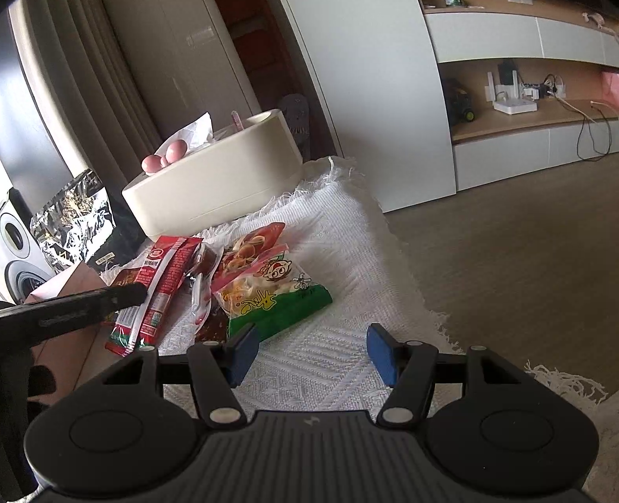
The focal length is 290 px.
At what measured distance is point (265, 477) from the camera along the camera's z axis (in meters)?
0.04

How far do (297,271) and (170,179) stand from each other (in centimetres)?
21.1

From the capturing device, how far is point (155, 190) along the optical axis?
311mm

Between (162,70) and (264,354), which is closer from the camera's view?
(264,354)

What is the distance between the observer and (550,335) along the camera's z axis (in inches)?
21.55

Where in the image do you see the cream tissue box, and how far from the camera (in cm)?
(214, 184), 31.2 cm

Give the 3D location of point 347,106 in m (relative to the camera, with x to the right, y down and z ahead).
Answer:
(0.127, -0.490, 0.902)

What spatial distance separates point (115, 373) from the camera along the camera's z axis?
6.5 centimetres

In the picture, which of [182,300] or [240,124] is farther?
[240,124]

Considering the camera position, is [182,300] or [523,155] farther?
[523,155]

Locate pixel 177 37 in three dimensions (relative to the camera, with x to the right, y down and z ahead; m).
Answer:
(-0.386, -0.631, 0.624)

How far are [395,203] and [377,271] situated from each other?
99.3 cm

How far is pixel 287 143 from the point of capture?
1.050 feet

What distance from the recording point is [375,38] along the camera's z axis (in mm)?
747

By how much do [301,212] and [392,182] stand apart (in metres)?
0.87

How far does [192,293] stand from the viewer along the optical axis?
0.23 metres

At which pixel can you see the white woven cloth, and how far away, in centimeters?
[339, 246], 23.5 centimeters

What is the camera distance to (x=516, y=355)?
0.56 meters

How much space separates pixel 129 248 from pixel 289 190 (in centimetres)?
25.7
